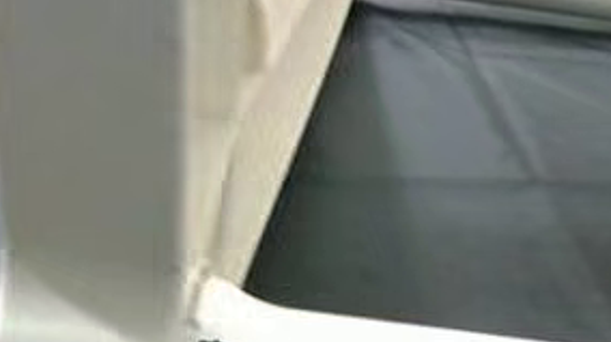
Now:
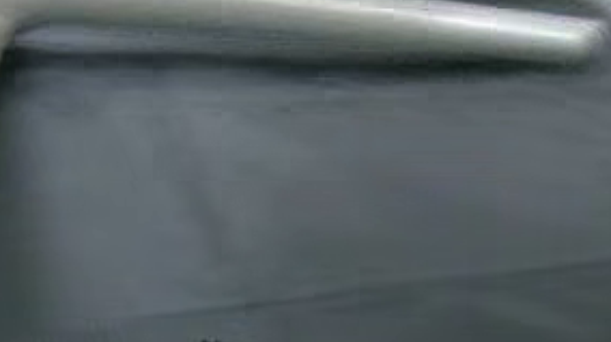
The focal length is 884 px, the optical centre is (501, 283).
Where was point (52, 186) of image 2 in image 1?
[391, 99]
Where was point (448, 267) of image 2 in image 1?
out of view
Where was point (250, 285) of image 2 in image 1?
[540, 177]
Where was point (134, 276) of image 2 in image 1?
[453, 161]
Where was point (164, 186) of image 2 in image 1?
[473, 107]
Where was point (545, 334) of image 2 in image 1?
out of view
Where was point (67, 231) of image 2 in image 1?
[403, 128]
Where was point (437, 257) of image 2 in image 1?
out of view
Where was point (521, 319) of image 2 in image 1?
out of view
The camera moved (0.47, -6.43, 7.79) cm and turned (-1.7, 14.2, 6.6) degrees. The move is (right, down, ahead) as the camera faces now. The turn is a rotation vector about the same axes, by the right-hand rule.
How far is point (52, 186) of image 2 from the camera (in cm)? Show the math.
In image 1: (391, 99)
Lens distortion: small
Without the rotation = (391, 99) rotated by (1.7, -14.2, -6.6) degrees = (131, 86)
Shift in y = 86 - 186 = -100 px
Pixels from centre = 86 - 283 = -197 px
Depth = (focal length * move down - pixels from centre * move ahead) / shift = (884 * (-6.43) - (-197) * 7.79) / (-100) = (-5684.12 - (-1534.63)) / (-100) = -4149.49 / (-100) = 41.5 cm
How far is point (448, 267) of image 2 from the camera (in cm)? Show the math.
In image 1: out of view, so can't triangulate
Estimated depth ~ 39.9 cm
